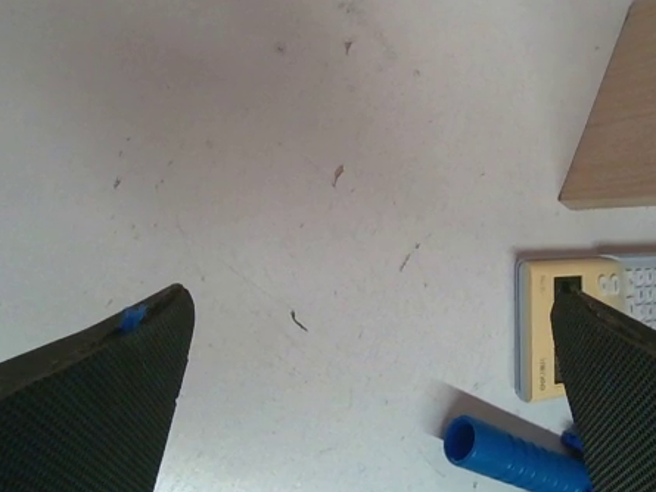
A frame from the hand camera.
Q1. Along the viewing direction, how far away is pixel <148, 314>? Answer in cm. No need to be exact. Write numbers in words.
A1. Thirteen centimetres.

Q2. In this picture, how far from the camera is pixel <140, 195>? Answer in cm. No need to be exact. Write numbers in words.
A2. Twenty-four centimetres.

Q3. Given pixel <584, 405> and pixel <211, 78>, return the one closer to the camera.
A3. Pixel <584, 405>.

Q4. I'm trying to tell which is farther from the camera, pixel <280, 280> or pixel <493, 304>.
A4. Pixel <493, 304>.

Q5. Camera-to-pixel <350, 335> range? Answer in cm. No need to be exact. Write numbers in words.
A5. Twenty-eight centimetres.

